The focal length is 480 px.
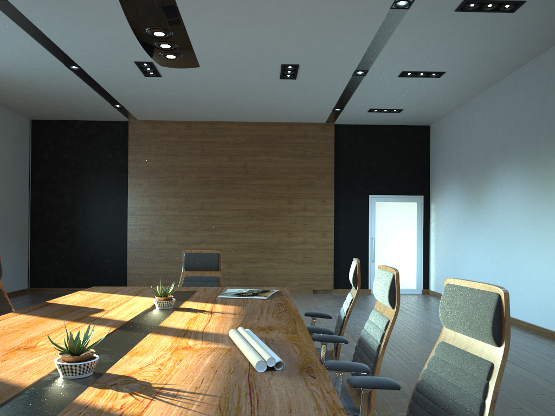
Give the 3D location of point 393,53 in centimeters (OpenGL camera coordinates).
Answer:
(155, 236, -641)

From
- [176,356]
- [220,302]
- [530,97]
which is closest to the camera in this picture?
[176,356]

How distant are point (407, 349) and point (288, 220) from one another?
17.5 ft

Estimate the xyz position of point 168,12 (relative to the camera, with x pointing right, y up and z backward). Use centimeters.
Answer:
(-62, 125, -274)

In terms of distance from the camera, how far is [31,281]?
10.3 meters

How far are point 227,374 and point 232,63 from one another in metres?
5.90

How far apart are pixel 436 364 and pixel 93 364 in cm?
130

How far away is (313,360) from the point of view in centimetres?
189

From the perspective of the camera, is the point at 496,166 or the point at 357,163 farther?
the point at 357,163

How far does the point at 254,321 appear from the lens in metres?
2.72

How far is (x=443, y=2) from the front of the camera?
4995mm

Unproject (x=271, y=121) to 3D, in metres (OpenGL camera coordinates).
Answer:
(-0.13, 2.34, -10.32)

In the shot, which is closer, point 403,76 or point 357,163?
point 403,76

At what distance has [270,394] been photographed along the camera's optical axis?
1490 millimetres

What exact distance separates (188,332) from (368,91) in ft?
21.9

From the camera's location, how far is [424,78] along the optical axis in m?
7.42

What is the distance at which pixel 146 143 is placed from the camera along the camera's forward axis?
10.3 meters

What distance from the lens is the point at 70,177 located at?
10324mm

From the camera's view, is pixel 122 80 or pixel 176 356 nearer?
pixel 176 356

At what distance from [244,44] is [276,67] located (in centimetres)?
94

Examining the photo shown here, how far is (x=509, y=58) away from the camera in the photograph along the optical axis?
21.4 ft

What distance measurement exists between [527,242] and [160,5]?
19.4 feet

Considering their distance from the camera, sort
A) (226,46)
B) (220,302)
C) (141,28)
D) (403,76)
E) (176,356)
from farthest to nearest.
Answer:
(403,76) > (226,46) > (220,302) > (141,28) > (176,356)
